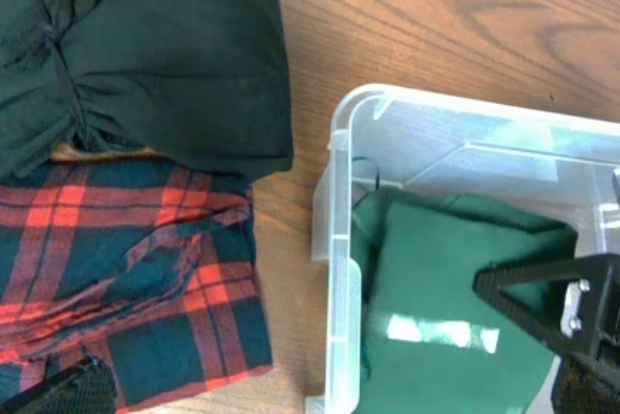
Q: If I want the fingers aimed exactly at the black cloth @ (80, 57), how do I shift them without going forward, in centimetres? No need to be exact.
A: 16 left; 3 up
Q: How far away along the pointing direction is the black cloth @ (80, 57) from the gripper fingertips, in centimetres? No need to be exact. Leave out the unit.
A: 24
